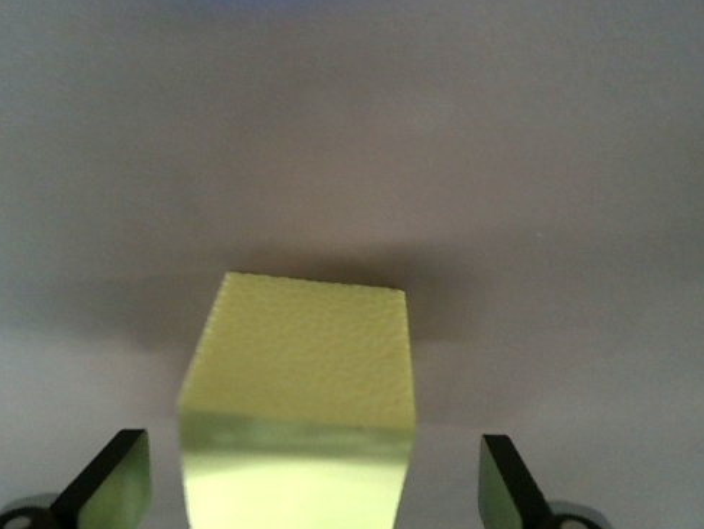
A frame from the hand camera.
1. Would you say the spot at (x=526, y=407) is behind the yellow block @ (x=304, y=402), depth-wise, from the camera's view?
yep
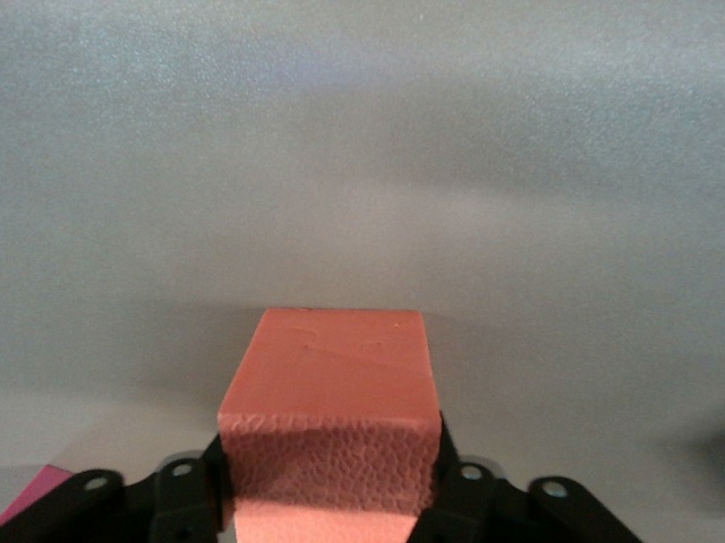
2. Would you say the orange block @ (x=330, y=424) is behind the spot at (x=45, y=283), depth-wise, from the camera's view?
nope
